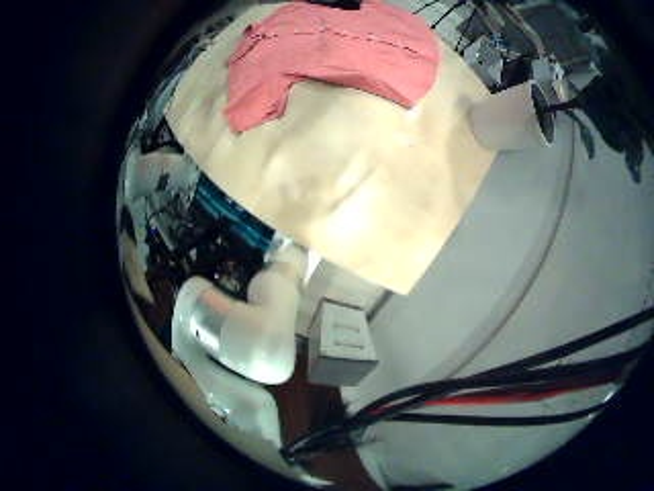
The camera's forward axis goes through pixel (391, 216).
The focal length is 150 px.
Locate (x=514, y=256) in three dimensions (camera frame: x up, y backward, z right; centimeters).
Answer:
(-19.9, -61.6, 59.6)

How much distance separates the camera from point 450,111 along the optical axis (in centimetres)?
37.6

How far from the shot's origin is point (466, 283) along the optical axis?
0.755 metres

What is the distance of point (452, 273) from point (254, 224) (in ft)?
3.187

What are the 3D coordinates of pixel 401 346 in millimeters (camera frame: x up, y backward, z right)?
(-863, -819, 59)

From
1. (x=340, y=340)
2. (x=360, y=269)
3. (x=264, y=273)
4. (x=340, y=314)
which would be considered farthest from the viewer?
(x=340, y=314)

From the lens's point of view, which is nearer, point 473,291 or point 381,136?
point 381,136

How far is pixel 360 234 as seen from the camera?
0.373 metres

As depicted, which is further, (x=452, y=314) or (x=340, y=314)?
(x=340, y=314)

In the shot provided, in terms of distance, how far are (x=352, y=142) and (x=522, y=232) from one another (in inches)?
33.58

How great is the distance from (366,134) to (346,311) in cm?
133.0

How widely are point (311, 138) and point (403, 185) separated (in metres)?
0.243

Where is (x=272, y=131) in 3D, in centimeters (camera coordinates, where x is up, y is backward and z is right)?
(18.7, -25.6, -26.6)

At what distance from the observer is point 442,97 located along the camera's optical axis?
35.9 cm

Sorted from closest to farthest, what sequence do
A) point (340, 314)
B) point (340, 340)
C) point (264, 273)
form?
1. point (264, 273)
2. point (340, 340)
3. point (340, 314)

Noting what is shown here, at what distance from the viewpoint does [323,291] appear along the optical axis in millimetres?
1148

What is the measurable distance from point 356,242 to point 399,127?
303 millimetres

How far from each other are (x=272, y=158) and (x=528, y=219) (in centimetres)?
104.4

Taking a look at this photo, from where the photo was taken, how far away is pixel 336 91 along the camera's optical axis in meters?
0.278

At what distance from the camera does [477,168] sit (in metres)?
0.446

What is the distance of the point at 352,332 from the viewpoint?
95.2 centimetres

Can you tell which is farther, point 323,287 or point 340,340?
point 323,287

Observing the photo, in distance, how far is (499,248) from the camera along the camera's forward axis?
2.307 ft
